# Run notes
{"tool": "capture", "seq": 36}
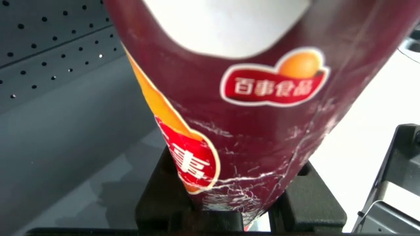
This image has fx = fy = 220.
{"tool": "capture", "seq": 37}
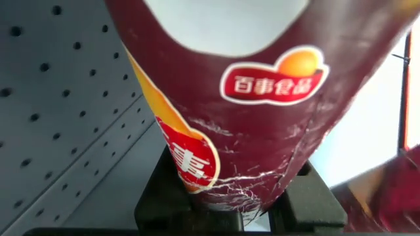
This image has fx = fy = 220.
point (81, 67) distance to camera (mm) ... 153
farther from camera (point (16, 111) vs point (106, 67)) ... point (106, 67)
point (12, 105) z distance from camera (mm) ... 125
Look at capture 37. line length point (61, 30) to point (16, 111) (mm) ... 55
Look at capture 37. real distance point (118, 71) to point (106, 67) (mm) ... 14
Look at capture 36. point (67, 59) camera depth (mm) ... 293
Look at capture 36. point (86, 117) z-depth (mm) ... 277
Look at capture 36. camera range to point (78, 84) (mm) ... 310
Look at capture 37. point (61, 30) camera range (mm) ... 131
